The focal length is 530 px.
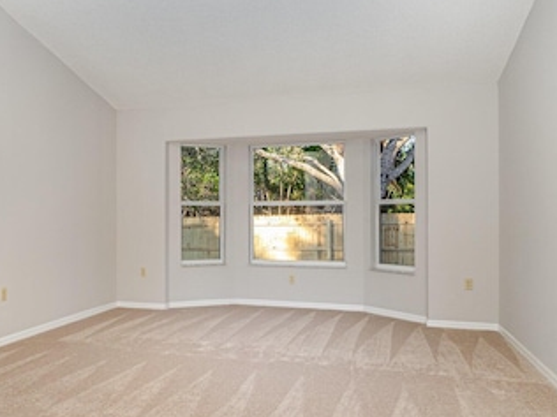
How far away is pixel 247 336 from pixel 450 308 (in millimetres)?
2014

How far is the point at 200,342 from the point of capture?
14.8 feet

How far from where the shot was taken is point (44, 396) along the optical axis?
299 centimetres

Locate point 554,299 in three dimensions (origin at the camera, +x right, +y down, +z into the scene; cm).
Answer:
(173, 59, 366)

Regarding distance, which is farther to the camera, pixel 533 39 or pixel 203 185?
pixel 203 185

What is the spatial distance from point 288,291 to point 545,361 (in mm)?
3190

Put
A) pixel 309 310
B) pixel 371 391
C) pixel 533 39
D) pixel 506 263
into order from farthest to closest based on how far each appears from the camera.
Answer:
1. pixel 309 310
2. pixel 506 263
3. pixel 533 39
4. pixel 371 391

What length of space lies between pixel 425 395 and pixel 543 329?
1.08 metres

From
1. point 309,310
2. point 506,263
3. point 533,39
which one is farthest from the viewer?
point 309,310

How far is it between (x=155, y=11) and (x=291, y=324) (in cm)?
320

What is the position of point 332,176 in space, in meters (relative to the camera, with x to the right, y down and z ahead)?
(0.61, -0.38, 6.56)

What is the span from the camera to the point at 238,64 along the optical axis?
5122 mm

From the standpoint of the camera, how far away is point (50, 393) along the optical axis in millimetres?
3058

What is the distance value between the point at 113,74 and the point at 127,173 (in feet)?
4.09

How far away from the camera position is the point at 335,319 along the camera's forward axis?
570 cm

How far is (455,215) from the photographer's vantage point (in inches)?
213

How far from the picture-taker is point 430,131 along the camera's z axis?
546cm

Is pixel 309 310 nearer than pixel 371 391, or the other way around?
pixel 371 391

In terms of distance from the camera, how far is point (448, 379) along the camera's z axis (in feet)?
12.1

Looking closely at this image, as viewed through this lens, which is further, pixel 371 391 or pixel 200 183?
pixel 200 183

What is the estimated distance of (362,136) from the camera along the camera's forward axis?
5.97 metres

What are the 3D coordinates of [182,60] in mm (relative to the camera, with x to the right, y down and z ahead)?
(-943, -1425, 5069)

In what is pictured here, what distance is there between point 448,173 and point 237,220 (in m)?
2.55
